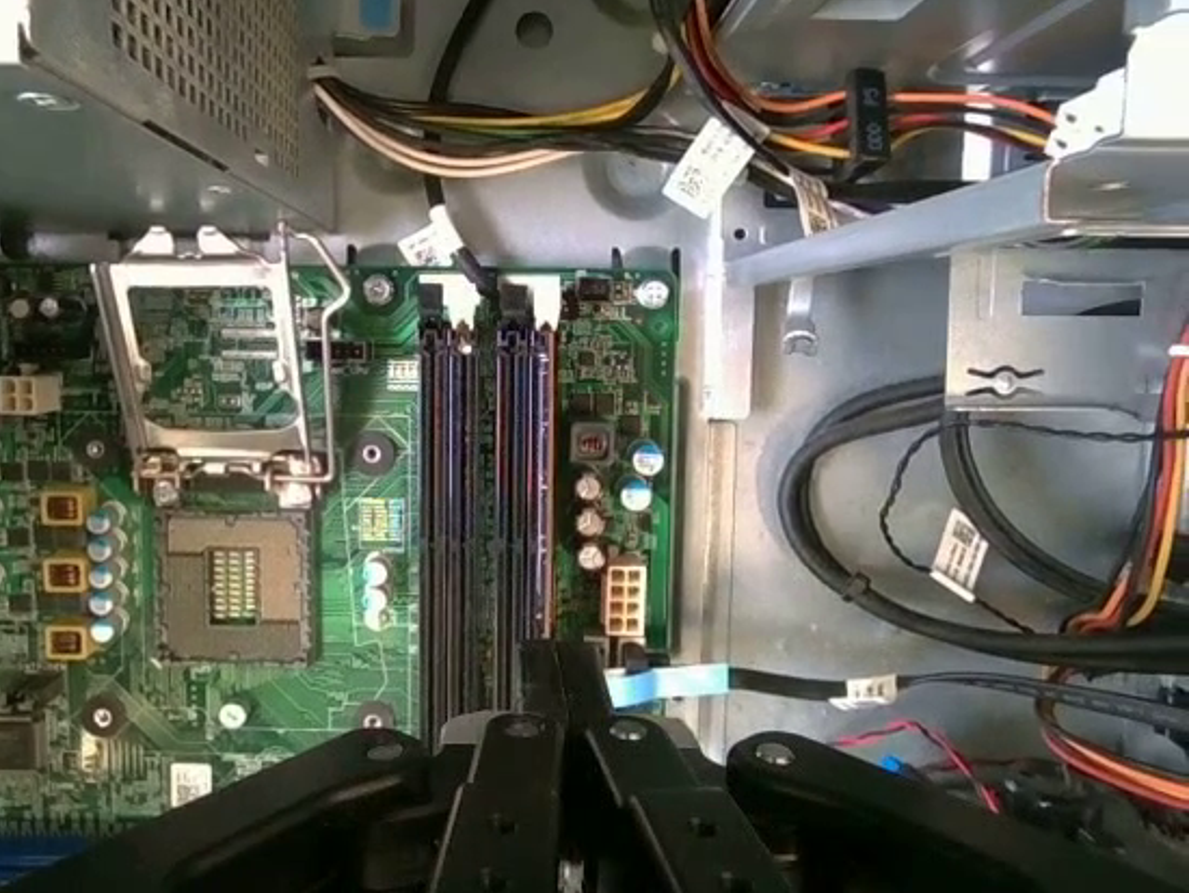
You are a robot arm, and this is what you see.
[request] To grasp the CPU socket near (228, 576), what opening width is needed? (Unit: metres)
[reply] 0.040 metres
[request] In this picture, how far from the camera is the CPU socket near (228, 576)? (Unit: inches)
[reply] 9.1 inches
